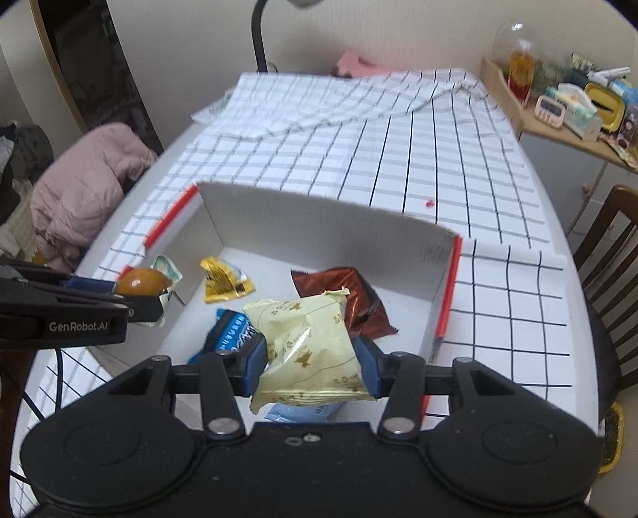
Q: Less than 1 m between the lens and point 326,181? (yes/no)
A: yes
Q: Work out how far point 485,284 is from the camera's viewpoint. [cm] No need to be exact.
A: 31
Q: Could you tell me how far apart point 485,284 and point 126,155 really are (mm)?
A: 1129
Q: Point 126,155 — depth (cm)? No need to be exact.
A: 86
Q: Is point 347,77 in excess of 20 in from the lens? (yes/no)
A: yes
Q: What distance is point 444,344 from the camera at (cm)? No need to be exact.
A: 28
